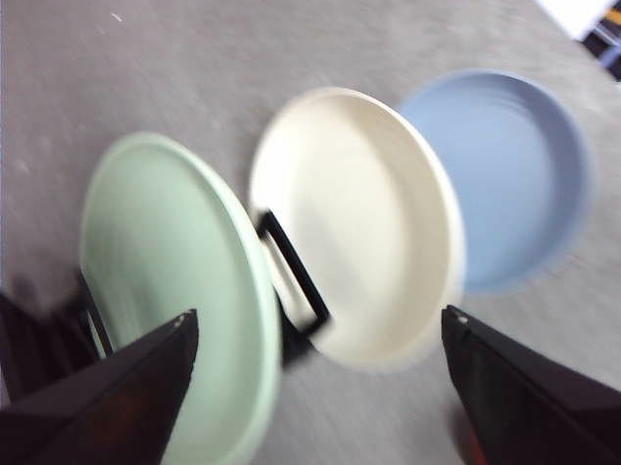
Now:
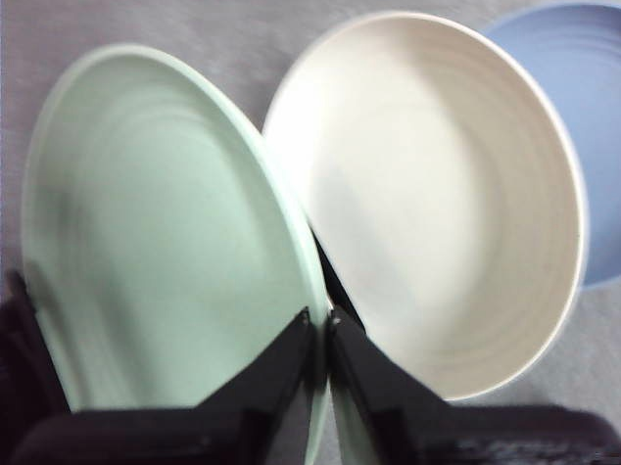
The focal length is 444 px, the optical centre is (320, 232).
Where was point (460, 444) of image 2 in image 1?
on the gripper
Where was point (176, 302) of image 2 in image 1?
[195, 281]
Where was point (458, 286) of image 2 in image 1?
[391, 276]
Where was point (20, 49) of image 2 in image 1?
[66, 115]
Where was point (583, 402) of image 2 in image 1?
hidden
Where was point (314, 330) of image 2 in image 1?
on the gripper
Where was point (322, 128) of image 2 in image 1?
[295, 168]
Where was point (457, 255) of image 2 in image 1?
[389, 254]
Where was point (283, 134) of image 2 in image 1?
[267, 173]
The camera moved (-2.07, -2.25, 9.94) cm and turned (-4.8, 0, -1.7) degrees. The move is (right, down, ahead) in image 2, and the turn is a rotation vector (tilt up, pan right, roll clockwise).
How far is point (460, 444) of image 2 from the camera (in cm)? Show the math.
In image 1: it moves with the camera, so can't triangulate
Depth by eye ≈ 5.2 cm
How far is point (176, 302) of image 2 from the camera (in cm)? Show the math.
In image 1: (195, 281)
Lens distortion: small
Corrected for the turn = (195, 281) rotated by (4.8, 0, 1.7) degrees = (195, 240)
Parallax in y = 240 - 302 = -62 px
Pixels from centre = 240 - 232 = 8 px
Depth = (focal length * move down - pixels from centre * move ahead) / parallax = (444 * (-2.25) - 8 * 9.94) / (-62) = (-999 - 79.52) / (-62) = -1078.52 / (-62) = 17.4 cm
